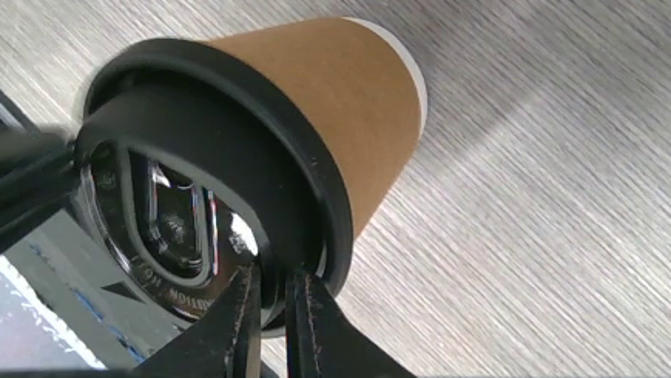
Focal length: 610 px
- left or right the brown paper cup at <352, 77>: right
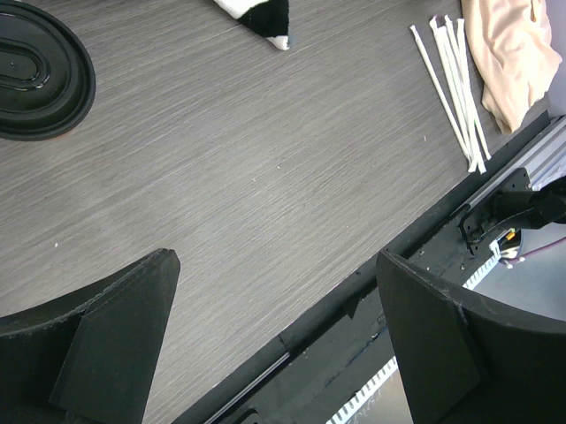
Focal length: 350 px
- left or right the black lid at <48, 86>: left
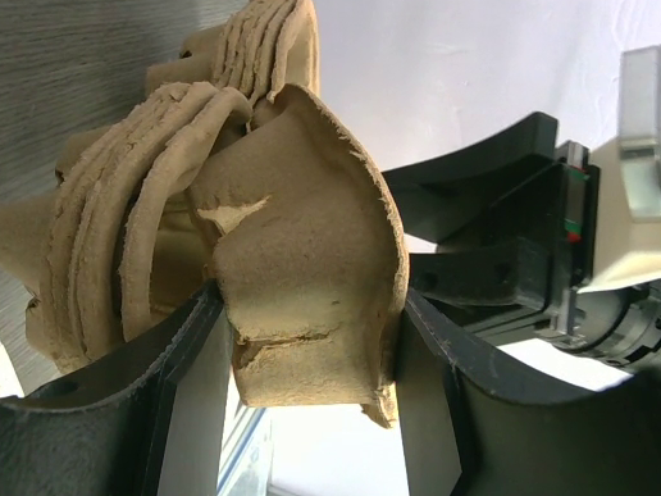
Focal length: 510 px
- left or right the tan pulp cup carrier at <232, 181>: left
